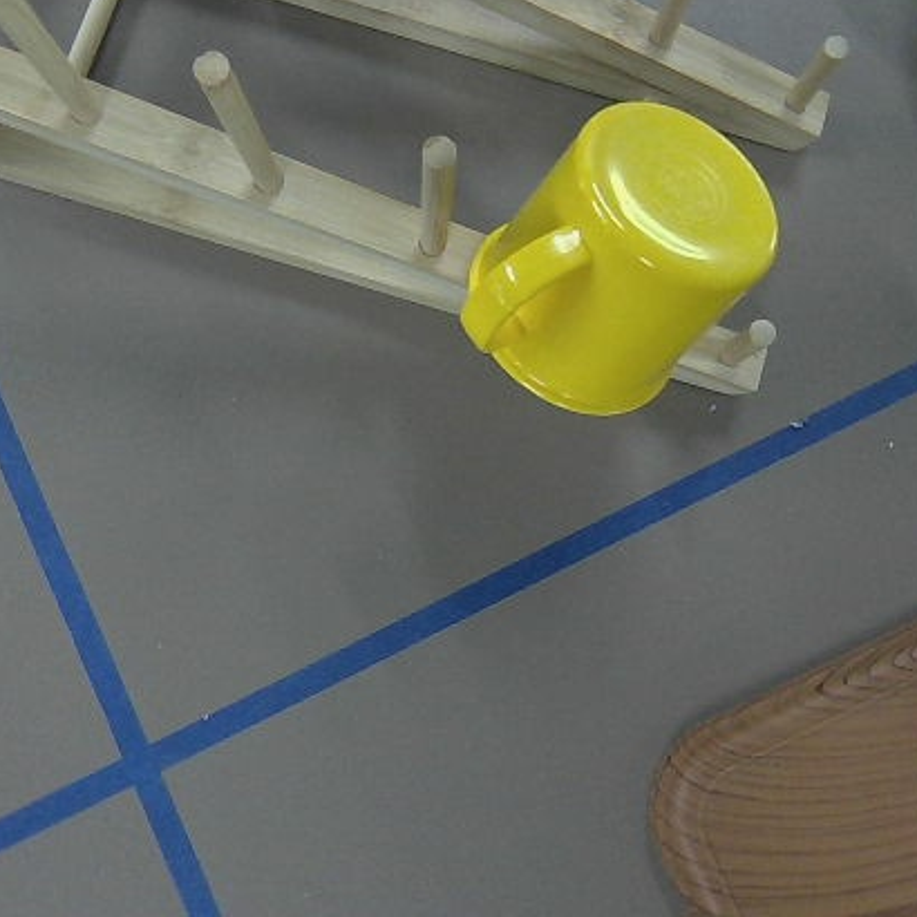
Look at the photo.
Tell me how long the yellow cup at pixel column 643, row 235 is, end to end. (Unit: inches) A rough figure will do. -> ~4in
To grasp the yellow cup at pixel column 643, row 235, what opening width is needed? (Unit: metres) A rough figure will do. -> ~0.06m
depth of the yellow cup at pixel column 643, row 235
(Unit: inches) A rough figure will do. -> ~11in
